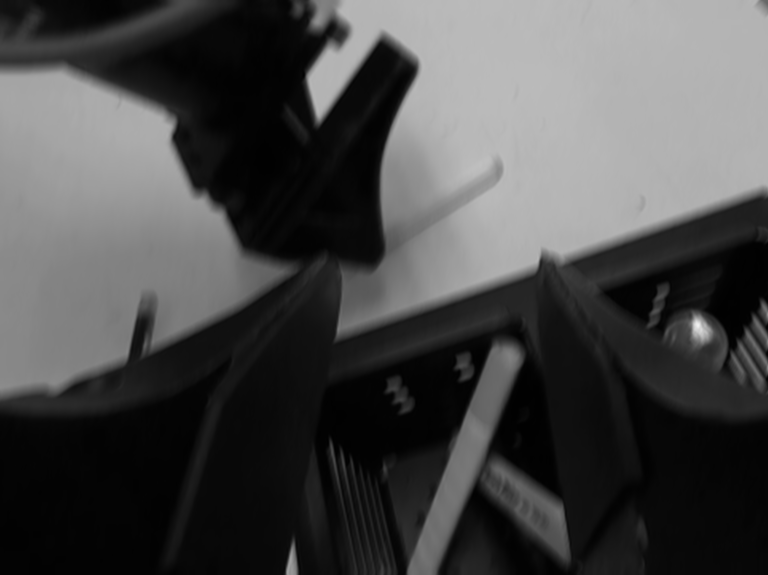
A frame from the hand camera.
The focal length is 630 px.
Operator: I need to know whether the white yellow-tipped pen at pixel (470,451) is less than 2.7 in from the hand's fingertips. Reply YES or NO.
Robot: NO
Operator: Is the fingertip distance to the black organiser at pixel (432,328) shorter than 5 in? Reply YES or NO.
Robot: YES
